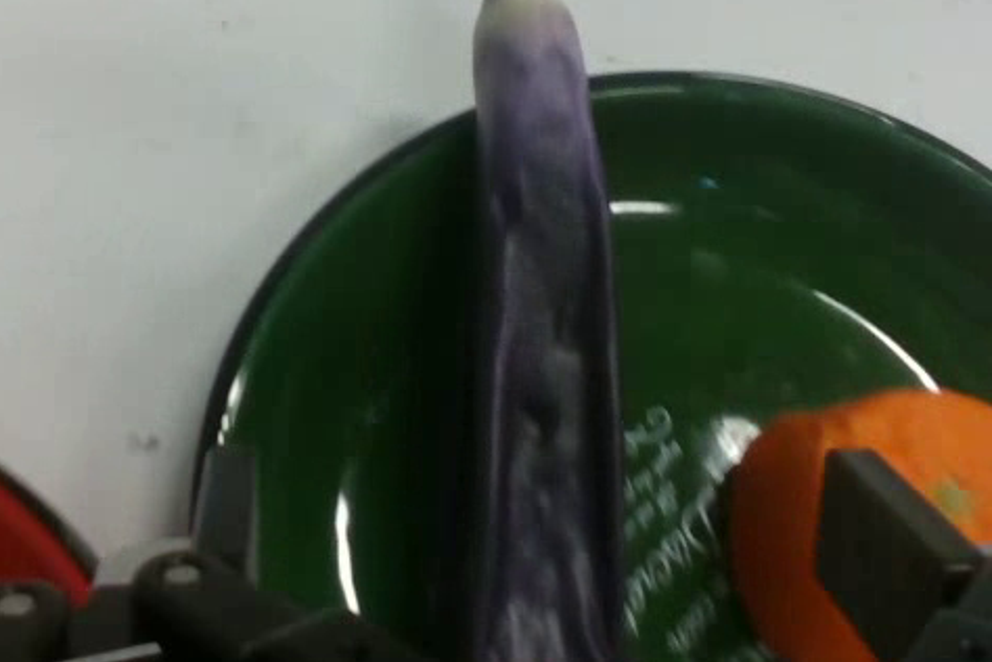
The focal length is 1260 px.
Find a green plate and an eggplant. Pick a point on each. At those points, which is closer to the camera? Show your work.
Green plate: at (804, 239), depth ≈ 32.3 cm
Eggplant: at (543, 570), depth ≈ 26.0 cm
Compare the depths: 26.0 < 32.3
Answer: eggplant
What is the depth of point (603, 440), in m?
0.272
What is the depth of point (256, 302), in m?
0.299
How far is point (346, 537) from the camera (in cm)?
30.0
